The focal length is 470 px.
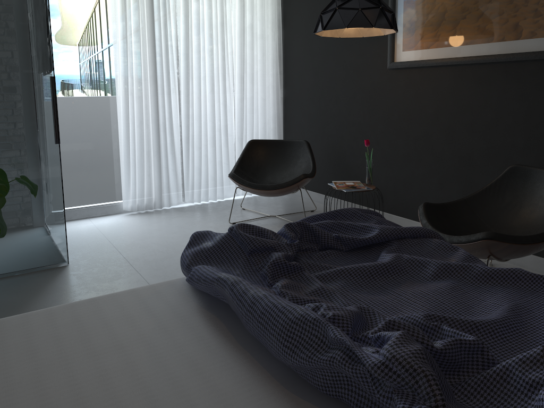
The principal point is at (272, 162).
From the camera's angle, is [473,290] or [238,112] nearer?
[473,290]

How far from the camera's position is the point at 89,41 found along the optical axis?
168 inches

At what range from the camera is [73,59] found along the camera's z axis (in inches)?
166

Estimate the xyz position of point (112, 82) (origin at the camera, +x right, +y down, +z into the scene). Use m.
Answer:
(-1.50, -0.75, 4.43)

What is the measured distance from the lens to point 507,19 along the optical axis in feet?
9.91

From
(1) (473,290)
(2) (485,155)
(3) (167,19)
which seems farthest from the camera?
(3) (167,19)

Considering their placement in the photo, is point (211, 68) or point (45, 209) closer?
point (45, 209)

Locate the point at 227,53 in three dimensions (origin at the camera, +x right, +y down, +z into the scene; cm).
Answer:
(-46, -113, 486)

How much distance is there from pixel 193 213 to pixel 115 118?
1.17 m

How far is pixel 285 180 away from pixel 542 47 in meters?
2.35

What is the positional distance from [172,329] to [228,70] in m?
3.75

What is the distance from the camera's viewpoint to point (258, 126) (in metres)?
5.23

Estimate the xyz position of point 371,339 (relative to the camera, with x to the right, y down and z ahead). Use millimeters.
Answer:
(220, 394, 1041)

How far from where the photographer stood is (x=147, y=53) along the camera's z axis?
4.48m

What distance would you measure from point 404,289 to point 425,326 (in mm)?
265

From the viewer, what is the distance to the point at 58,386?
3.83 feet

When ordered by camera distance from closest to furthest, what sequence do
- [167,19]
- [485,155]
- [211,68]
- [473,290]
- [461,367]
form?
[461,367]
[473,290]
[485,155]
[167,19]
[211,68]

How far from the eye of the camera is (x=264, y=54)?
5.07m

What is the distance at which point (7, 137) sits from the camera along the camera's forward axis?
9.59 feet

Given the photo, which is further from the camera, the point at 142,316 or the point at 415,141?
the point at 415,141

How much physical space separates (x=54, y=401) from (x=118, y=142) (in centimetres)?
362

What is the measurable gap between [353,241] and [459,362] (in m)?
0.70

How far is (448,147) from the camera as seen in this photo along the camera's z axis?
3498 mm
